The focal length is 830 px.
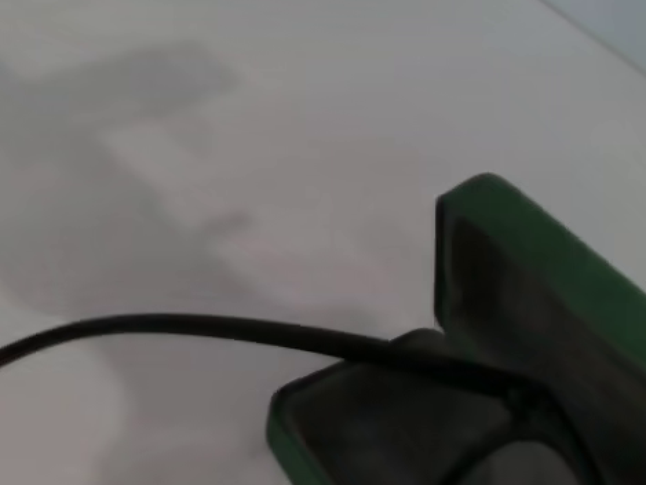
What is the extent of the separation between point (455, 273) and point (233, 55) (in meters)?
0.20

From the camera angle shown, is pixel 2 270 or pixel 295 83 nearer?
pixel 2 270

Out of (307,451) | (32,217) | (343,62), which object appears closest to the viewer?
(307,451)

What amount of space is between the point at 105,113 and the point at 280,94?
0.251ft

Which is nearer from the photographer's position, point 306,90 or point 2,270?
point 2,270

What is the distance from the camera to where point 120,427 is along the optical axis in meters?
0.23

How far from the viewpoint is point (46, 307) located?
262mm

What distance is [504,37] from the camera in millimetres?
432

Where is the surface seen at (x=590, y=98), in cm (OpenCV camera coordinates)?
(12.7, -6.8, 39.8)

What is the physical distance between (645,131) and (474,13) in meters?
0.12

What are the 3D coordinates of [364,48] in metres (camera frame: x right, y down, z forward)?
(0.020, -0.095, 0.407)

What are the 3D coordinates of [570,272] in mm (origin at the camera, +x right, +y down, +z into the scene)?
(57, 7, 194)

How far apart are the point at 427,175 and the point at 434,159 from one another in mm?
12

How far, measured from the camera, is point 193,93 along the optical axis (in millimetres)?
359

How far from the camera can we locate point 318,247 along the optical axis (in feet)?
0.98

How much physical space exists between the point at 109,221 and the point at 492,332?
14.3 centimetres

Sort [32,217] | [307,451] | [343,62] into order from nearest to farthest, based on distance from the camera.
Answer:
[307,451] < [32,217] < [343,62]

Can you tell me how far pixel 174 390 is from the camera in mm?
247

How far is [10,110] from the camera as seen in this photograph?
1.090 feet

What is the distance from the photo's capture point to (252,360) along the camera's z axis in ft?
0.85

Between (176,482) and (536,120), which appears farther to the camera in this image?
(536,120)

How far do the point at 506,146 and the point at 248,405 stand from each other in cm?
17.5

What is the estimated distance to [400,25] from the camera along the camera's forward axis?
429 millimetres
